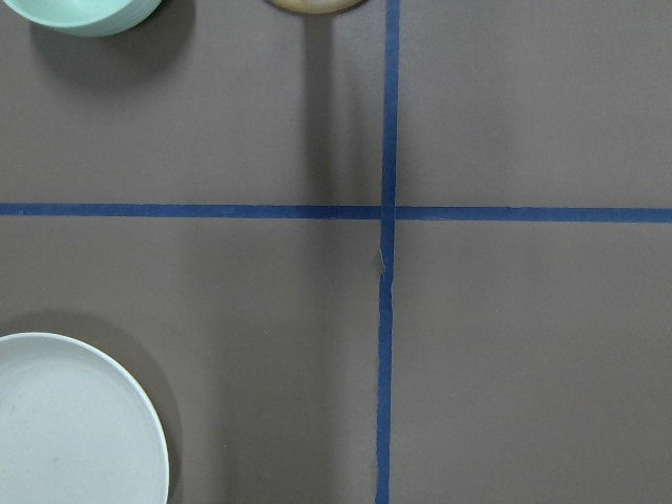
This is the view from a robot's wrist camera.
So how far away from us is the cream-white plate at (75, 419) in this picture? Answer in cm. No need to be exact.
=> The camera is 38 cm from the cream-white plate at (75, 419).
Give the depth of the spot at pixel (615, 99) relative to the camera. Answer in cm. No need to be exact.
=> It's 34 cm away.
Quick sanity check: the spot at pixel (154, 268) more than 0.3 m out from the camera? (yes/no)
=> yes
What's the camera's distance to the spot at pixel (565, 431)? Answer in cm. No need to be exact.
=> About 35 cm from the camera.
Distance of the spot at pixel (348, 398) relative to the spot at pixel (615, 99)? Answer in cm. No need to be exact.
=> Estimated: 29 cm.
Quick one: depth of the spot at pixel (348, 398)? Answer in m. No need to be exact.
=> That's 0.36 m.
